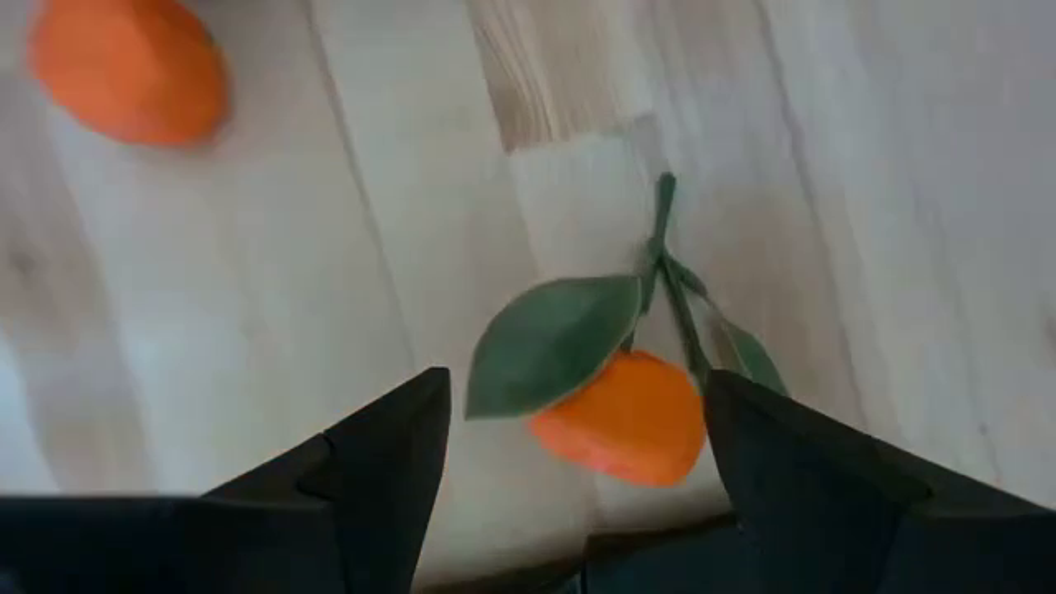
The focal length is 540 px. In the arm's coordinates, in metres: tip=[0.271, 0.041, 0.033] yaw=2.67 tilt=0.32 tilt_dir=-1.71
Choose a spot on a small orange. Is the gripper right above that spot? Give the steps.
Small orange: pixel (624, 428)
Spot straight below the gripper: (583, 369)
Offset right in the image ≈ 0.010 m
Offset up in the image ≈ -0.015 m
Image right, in the arm's axes = (cos(yaw), sin(yaw)) = (cos(2.67), sin(2.67)) = (-0.891, 0.454)
Image up, in the arm's axes = (-sin(yaw), cos(yaw)) = (-0.454, -0.891)
Move = offset right × image right + offset up × image up = 0.010 × (-0.891, 0.454) + (-0.015) × (-0.454, -0.891) = (-0.002, 0.018) m
Target = tip + move = (0.271, 0.041) + (-0.002, 0.018) = (0.269, 0.059) m
Length of the move = √((-0.002)² + 0.018²) = 0.018 m
Lined up (within 0.02 m)? 0.018 < 0.02, so yes
